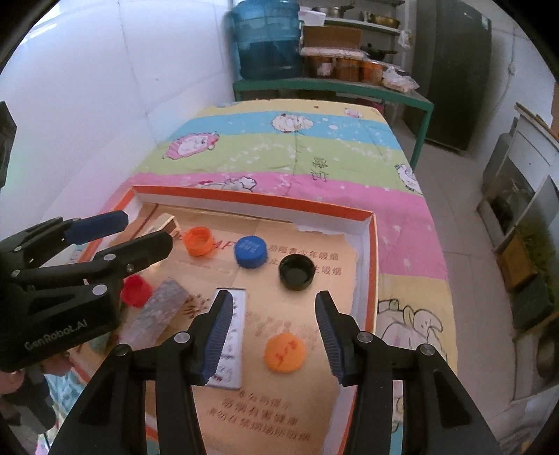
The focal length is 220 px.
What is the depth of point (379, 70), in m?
0.586
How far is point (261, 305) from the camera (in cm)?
16.8
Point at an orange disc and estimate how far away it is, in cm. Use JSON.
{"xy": [284, 354], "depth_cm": 13.3}
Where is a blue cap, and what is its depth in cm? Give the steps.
Pixel: (251, 251)
Opposite edges: (234, 252), (266, 252)
Size in the image = 266 − 234 = 32 px
Actual size ≈ 2.9 cm
Depth = focal length × actual size ÷ size in the image = 220 × 2.9 ÷ 32 = 19.9 cm
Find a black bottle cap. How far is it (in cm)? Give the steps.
Pixel: (296, 267)
Opposite edges: (296, 253), (296, 290)
Size in the image = 290 − 253 = 37 px
Actual size ≈ 3.1 cm
Depth = focal length × actual size ÷ size in the image = 220 × 3.1 ÷ 37 = 18.4 cm
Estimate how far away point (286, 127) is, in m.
0.374
